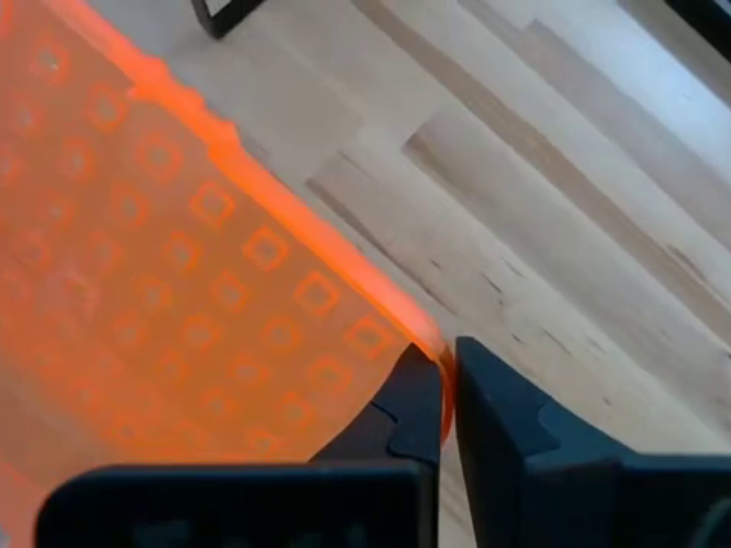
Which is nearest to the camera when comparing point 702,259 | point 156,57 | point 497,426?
point 497,426

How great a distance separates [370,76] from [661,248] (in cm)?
18.3

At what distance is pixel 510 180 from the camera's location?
253mm

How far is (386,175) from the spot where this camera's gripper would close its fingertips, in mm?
153

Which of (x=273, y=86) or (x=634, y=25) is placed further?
(x=634, y=25)

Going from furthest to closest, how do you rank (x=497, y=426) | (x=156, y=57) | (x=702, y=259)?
(x=702, y=259), (x=156, y=57), (x=497, y=426)

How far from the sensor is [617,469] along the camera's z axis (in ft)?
0.124

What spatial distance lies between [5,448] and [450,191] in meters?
0.212

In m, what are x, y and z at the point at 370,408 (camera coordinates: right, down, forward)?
(0.001, 0.020, 0.072)

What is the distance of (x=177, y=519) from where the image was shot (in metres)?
0.036

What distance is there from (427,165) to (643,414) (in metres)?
0.172

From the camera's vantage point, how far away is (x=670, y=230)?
26.3 centimetres

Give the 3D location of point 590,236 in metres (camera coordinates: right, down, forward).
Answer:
(0.120, -0.020, 0.256)

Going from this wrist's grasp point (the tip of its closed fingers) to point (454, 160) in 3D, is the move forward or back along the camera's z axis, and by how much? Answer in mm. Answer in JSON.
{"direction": "forward", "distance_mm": 143}

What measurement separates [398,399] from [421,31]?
235 millimetres

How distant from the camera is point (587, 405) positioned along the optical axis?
243mm

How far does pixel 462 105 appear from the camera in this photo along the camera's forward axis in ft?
0.837

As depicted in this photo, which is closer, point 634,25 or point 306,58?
point 306,58

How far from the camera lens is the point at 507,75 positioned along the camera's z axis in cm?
26.1

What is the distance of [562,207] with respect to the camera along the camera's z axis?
256 mm

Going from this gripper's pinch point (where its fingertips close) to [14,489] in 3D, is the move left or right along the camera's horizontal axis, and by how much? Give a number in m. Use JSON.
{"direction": "left", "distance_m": 0.148}

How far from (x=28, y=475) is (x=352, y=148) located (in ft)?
0.617

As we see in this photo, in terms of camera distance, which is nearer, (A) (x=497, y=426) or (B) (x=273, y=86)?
(A) (x=497, y=426)

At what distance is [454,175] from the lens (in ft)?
0.818

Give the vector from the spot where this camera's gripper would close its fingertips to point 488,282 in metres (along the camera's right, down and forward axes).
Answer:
(0.043, -0.015, 0.137)

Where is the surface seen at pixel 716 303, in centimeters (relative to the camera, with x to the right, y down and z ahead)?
(19.7, 1.7, 26.1)

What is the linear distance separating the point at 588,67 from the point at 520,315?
0.483ft
